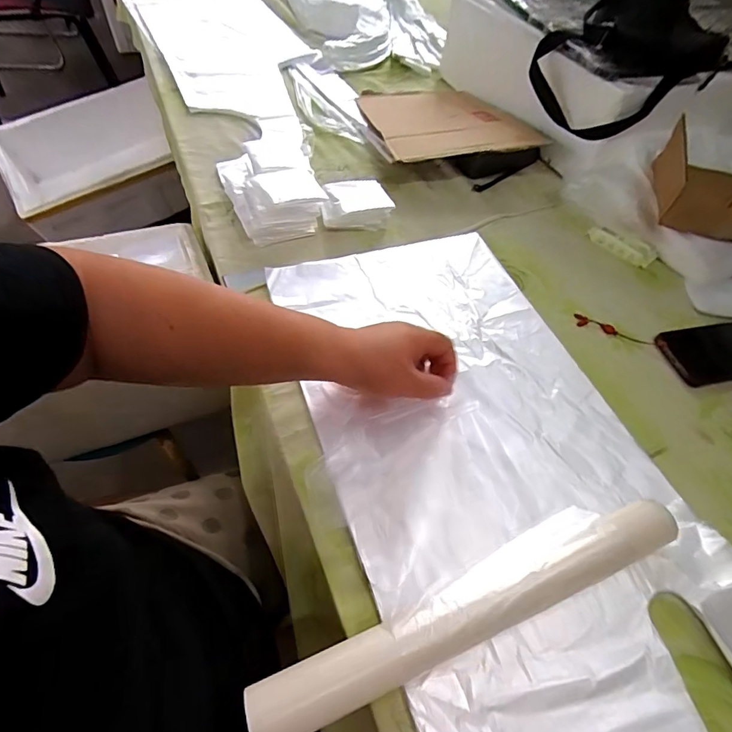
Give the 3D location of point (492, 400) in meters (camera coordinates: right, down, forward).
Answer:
(0.135, 0.037, 0.463)

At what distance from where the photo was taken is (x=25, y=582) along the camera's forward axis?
181 mm

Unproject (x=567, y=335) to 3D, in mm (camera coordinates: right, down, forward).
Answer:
(251, -37, 541)

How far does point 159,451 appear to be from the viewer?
67.7 cm

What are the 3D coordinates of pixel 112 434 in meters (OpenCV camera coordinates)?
(-0.346, 0.093, 0.601)

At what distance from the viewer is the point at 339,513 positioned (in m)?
0.38

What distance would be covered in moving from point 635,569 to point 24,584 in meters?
0.43

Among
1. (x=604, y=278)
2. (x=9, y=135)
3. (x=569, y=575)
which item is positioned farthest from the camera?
(x=9, y=135)

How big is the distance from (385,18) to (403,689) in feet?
4.13

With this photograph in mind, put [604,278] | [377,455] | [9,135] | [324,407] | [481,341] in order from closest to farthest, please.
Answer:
[377,455]
[324,407]
[481,341]
[604,278]
[9,135]

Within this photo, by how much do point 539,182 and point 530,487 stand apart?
1.803 ft

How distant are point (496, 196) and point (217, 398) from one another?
1.723ft

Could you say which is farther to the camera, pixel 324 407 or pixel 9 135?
pixel 9 135

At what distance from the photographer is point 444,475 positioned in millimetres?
396

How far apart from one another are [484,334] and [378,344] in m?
0.17

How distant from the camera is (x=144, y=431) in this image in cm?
62.2

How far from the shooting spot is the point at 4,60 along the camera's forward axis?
1967 mm

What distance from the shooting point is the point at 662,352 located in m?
0.53

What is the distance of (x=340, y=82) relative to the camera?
36.06 inches

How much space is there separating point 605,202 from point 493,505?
509 mm

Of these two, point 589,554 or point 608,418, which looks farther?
point 608,418

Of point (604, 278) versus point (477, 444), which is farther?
point (604, 278)

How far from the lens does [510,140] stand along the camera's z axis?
68.5 centimetres
